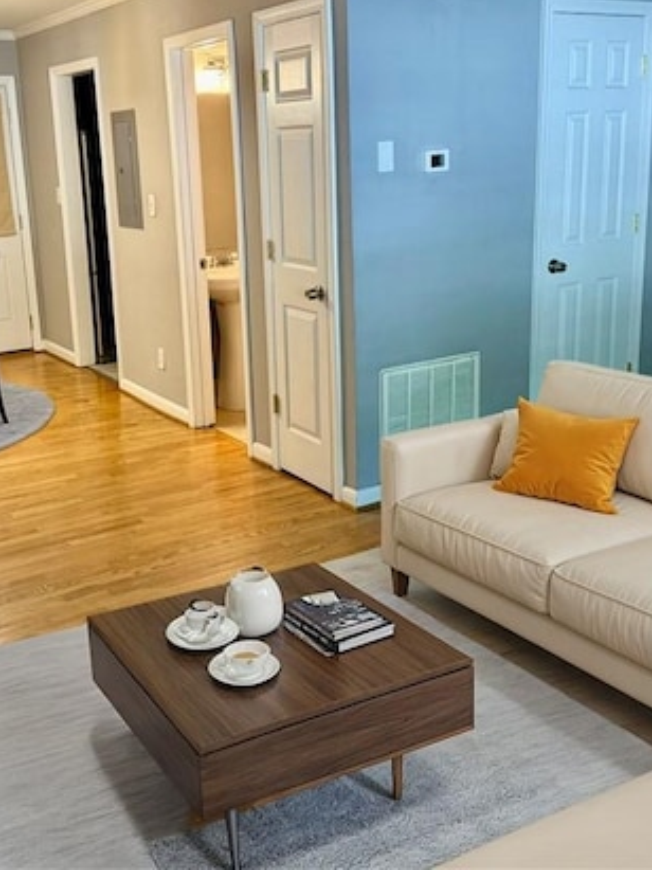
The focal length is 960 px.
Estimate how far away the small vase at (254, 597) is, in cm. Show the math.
Edge pixels: (254, 566), (254, 638)
True span: about 16.9 cm
Span in the image = 638 - 566 = 72 px
Depth = focal length * true span / span in the image = 960 * 16.9 / 72 = 225.3 cm
